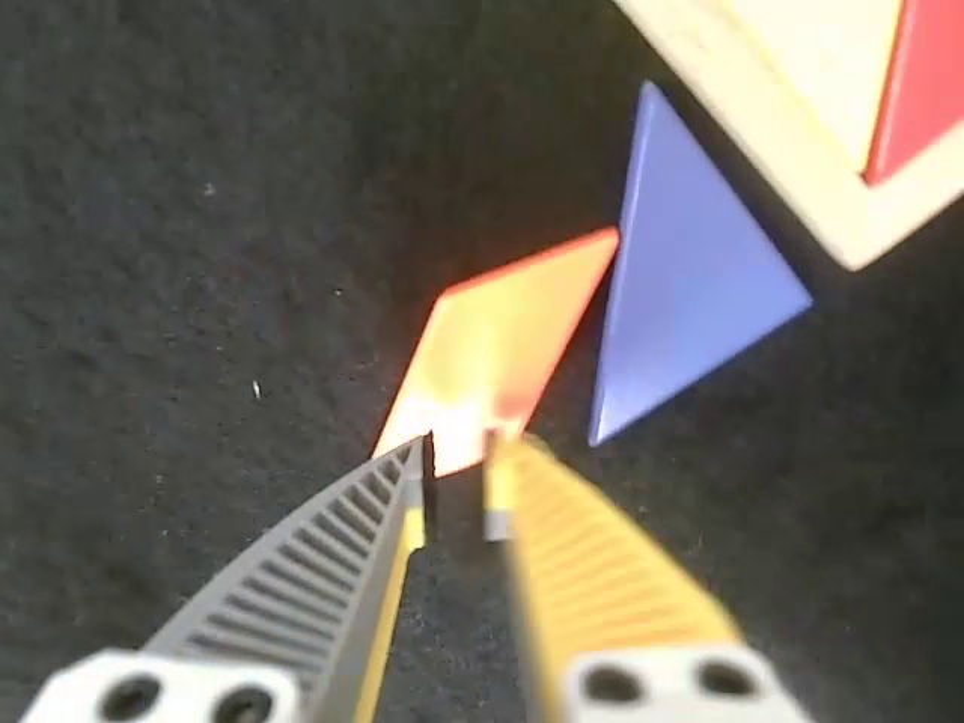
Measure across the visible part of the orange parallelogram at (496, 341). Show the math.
True span ≈ 2.7 cm
Edges: (432, 308), (554, 371)
Span in pixels = √((554 − 432)² + (371 − 308)²) = 137 px
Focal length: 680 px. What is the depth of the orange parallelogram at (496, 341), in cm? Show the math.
Distance from the camera = focal length × true span ÷ span in pixels = 680 × 2.7 ÷ 137 = 13.4 cm
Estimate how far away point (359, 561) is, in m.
0.095
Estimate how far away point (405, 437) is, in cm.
14.4
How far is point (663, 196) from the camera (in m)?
0.122
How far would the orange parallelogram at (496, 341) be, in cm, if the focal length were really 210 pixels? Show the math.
Distance from the camera = focal length × true span ÷ span in pixels = 210 × 2.7 ÷ 137 = 4.1 cm
